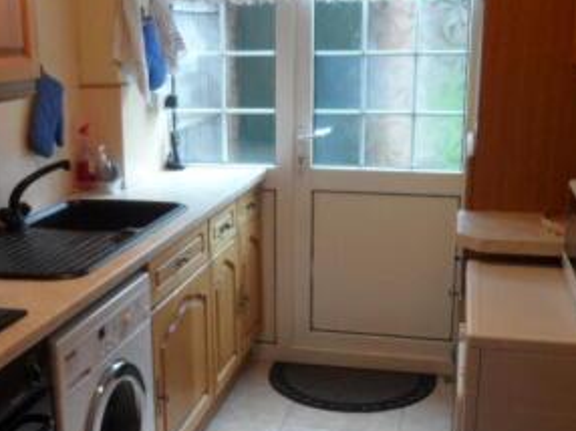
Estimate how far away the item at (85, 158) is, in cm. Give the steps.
Edges: (83, 123), (84, 187)
Real size ≈ 26.7 cm
Size in the image = √((84 − 83)² + (187 − 123)²) = 64 px
Focal length ≈ 810 px
Distance from the camera = focal length × real size / size in the image = 810 × 26.7 / 64 = 337.9 cm
